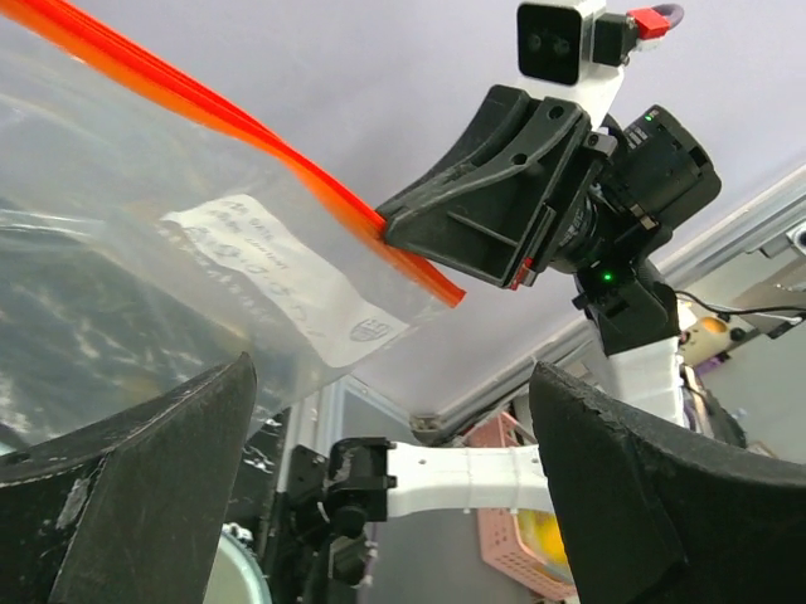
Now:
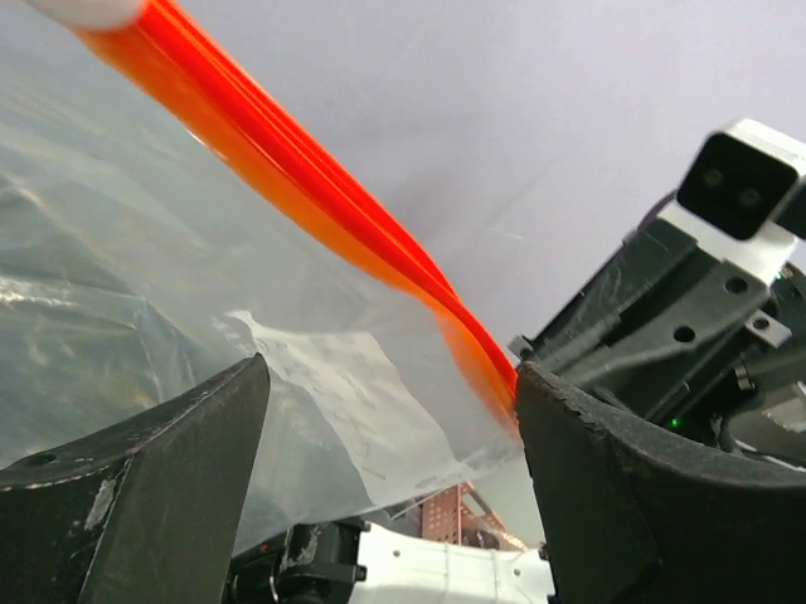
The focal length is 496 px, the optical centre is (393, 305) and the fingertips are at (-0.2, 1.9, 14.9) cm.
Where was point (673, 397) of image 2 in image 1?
[538, 218]
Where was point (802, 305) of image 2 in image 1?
[668, 136]
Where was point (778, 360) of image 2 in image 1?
[667, 191]
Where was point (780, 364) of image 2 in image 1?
[670, 196]
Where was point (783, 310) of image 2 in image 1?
[653, 144]
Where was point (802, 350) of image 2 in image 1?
[682, 176]
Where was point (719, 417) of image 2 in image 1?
[632, 257]
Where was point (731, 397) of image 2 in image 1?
[639, 238]
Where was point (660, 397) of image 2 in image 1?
[528, 221]
